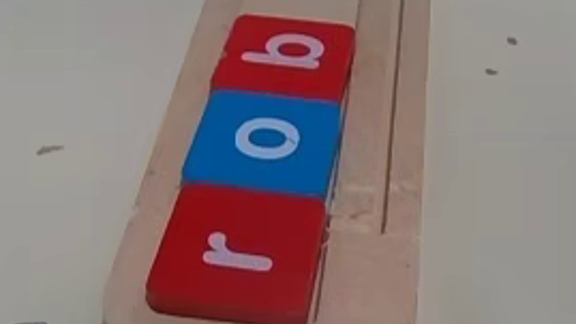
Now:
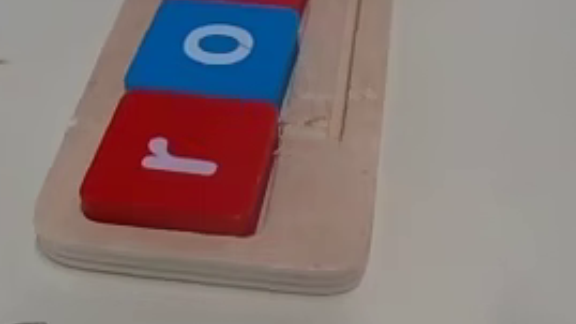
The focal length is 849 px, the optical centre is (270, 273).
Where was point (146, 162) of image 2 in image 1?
[207, 256]
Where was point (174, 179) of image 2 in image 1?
[233, 273]
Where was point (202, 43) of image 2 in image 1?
[252, 138]
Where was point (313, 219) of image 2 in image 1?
[361, 312]
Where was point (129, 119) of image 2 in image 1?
[188, 213]
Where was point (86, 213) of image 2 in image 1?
[153, 305]
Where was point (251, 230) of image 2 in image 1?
[305, 323]
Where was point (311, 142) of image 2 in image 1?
[356, 235]
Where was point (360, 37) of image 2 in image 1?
[397, 128]
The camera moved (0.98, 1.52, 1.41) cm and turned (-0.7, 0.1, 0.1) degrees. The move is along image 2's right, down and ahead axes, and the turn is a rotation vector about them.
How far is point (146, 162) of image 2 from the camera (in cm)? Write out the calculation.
In image 1: (207, 256)
Lens distortion: small
With the camera's turn undone = (207, 256) rotated by (0.7, -0.1, -0.1) degrees = (205, 246)
Disparity in y = 246 - 162 = 84 px
Pixels from centre = 246 - 273 = -27 px
Depth = (focal length * move down - pixels from centre * move ahead) / disparity = (849 * 1.52 - (-27) * 1.41) / 84 = (1290.48 - (-38.07)) / 84 = 1328.55 / 84 = 15.8 cm
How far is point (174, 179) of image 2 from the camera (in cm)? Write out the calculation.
In image 1: (233, 273)
Lens distortion: small
With the camera's turn undone = (233, 273) rotated by (0.7, -0.1, -0.1) degrees = (232, 263)
Disparity in y = 263 - 179 = 84 px
Pixels from centre = 263 - 273 = -10 px
Depth = (focal length * move down - pixels from centre * move ahead) / disparity = (849 * 1.52 - (-10) * 1.41) / 84 = (1290.48 - (-14.1)) / 84 = 1304.58 / 84 = 15.5 cm
